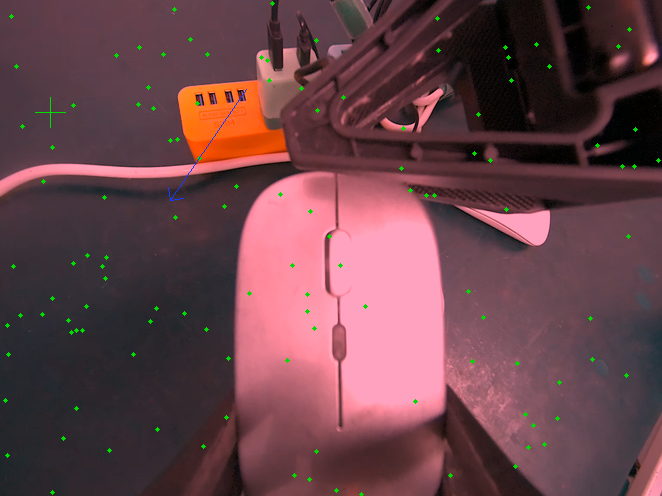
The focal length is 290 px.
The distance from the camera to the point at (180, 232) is 8 inches.
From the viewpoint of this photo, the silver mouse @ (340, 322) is 3 inches away.
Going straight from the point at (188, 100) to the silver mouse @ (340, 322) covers 8 inches.
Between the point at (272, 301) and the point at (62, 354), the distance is 7 inches.
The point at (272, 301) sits 3 inches from the camera.
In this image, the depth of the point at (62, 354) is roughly 7 inches.
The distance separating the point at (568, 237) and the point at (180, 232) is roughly 14 inches.
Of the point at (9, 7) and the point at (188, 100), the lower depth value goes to the point at (188, 100).
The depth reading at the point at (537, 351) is 9 inches.
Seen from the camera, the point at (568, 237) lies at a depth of 11 inches.
